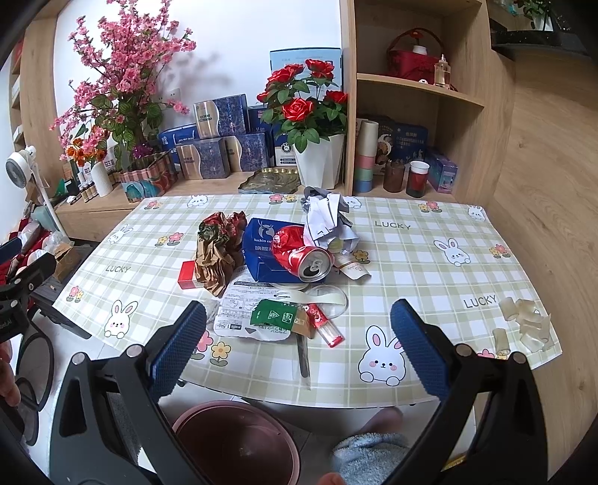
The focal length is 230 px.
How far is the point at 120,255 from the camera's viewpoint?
18.95 inches

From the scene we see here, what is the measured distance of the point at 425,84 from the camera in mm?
441

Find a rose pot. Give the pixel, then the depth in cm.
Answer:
(318, 164), 67.0 cm

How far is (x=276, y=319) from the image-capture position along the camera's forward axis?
28.9cm

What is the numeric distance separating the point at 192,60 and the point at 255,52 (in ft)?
1.035

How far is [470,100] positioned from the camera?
0.430 metres

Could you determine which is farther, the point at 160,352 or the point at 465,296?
the point at 465,296

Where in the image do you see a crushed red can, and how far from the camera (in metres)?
(301, 256), 0.312 metres

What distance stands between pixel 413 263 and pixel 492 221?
1.482ft

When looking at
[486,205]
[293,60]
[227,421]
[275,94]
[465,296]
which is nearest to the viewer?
[465,296]

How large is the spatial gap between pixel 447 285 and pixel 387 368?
0.217 m

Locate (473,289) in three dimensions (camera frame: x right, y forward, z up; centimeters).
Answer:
(34.9, 35.6, -10.1)

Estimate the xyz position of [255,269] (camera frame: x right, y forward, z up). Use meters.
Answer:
(-0.066, 0.338, -0.045)

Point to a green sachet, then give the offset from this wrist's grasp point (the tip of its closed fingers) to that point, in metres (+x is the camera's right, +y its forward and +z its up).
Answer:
(275, 317), offset (-0.033, 0.161, -0.066)

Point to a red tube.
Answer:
(325,325)

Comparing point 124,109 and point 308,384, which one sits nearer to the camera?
point 308,384

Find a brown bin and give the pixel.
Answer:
(239,444)

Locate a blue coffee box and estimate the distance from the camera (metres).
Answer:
(262, 254), 0.357 metres

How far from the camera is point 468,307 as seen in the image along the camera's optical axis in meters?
0.327

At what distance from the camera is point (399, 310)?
10.0 cm

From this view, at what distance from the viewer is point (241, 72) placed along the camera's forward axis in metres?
0.779

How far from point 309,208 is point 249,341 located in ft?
0.742

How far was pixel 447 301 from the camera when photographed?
34.6 centimetres
